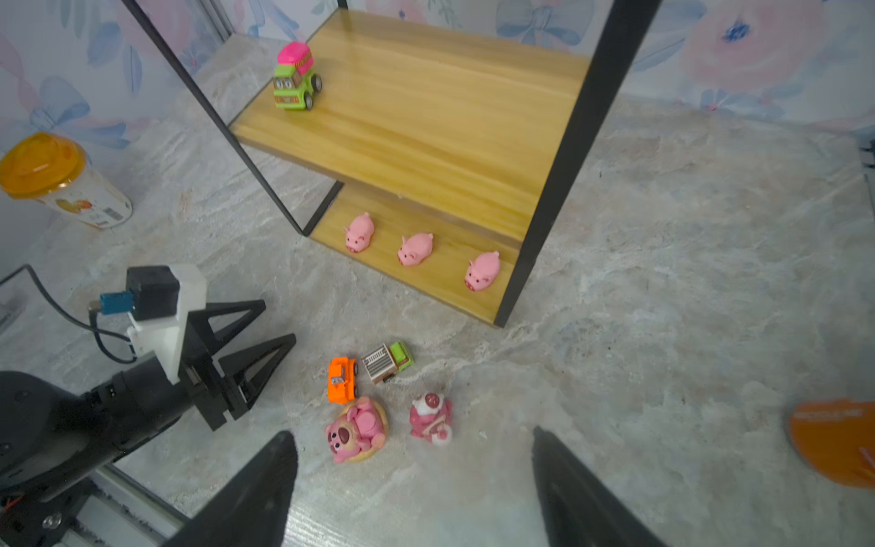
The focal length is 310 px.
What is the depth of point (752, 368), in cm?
31.8
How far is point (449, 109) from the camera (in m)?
0.27
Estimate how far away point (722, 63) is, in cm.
43.8
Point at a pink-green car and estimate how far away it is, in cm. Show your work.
Position in the image: (296, 78)
Edge pixels: (273, 76), (319, 76)
Span in the image = 319 − 273 = 46 px
Real span ≈ 4.0 cm
Depth = focal length × real span / span in the image = 310 × 4.0 / 46 = 27.0 cm
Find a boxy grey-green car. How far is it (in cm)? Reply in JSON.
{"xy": [387, 363], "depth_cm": 32.1}
